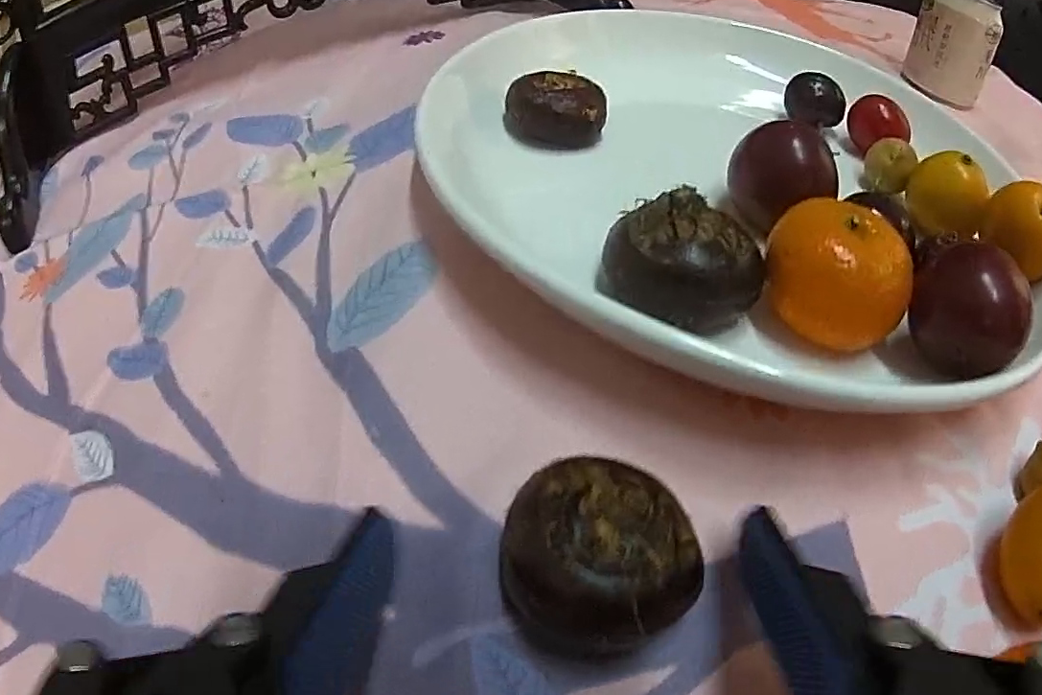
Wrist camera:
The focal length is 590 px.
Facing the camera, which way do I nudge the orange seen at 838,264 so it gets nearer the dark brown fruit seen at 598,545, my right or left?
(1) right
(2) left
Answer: (1)
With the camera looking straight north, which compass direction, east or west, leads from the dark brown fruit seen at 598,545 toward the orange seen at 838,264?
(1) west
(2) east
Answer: (2)
